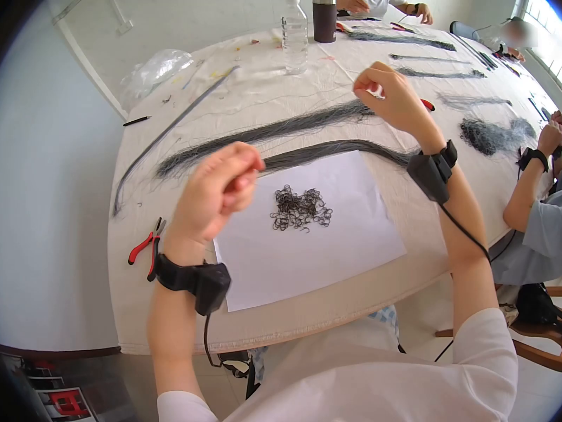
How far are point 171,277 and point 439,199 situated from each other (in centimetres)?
33.7

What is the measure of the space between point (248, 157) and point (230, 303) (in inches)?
8.75

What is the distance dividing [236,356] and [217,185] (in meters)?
0.998

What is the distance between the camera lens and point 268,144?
1.337 feet

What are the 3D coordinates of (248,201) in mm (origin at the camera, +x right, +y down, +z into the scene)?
(-36, -11, 239)

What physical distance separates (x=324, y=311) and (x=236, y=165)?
23.6 centimetres

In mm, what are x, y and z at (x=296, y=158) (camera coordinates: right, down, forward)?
(28, -96, 388)

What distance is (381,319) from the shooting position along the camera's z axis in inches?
17.13

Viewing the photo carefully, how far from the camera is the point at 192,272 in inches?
8.28

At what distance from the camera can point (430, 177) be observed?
0.211 metres

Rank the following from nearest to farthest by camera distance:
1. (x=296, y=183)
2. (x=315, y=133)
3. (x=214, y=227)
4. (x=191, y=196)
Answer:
(x=191, y=196), (x=214, y=227), (x=296, y=183), (x=315, y=133)

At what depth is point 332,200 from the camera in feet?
1.146

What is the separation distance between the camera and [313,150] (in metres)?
0.389

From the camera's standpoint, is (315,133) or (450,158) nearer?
(450,158)

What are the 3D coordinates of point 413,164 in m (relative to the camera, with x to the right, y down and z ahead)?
(0.156, -0.056, 0.214)

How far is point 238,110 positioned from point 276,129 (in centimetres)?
11.5

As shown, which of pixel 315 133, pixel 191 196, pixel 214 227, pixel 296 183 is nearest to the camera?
pixel 191 196

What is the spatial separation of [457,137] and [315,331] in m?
0.520

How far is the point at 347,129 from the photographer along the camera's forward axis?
0.394 m

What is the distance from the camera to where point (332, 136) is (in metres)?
0.394

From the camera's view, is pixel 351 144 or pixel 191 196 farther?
pixel 351 144

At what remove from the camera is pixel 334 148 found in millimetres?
382

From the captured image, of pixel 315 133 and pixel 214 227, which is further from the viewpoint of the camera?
pixel 315 133
